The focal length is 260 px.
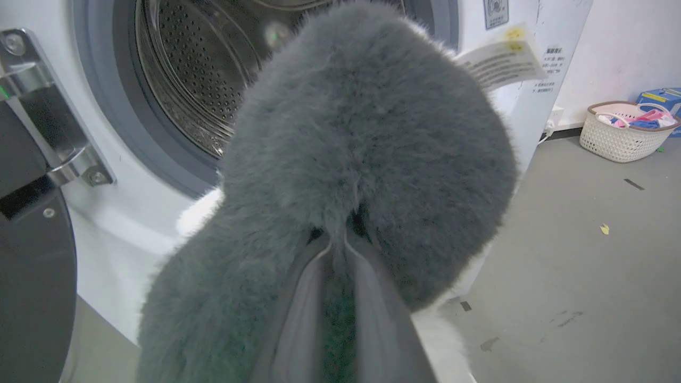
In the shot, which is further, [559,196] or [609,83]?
[609,83]

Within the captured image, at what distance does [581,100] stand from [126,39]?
1.410 meters

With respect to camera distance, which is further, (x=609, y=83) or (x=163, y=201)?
(x=609, y=83)

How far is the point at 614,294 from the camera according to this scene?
21.46 inches

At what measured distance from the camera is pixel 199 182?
0.930ft

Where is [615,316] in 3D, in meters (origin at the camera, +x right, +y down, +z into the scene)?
(0.582, 0.277, 0.507)

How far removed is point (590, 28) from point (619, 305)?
2.948 ft

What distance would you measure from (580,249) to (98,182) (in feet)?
3.189

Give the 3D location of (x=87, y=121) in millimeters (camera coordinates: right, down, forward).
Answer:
(-226, -58, 225)

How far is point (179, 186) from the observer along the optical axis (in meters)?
0.279

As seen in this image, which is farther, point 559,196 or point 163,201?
point 559,196

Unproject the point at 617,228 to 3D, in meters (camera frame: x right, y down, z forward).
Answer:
(0.792, 0.123, 0.695)

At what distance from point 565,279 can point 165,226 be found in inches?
31.83

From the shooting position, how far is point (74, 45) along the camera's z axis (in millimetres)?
193

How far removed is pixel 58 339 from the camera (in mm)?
215

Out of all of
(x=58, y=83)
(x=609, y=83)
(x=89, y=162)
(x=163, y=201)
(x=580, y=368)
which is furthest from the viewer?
(x=609, y=83)

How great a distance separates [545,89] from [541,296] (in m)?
0.498

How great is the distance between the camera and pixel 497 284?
58.6 centimetres

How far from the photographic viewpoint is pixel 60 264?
0.213m

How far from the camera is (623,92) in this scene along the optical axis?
39.21 inches

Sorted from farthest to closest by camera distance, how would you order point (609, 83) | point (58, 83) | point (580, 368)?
point (609, 83)
point (580, 368)
point (58, 83)

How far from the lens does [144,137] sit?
0.243 metres

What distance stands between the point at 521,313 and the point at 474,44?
0.554 metres
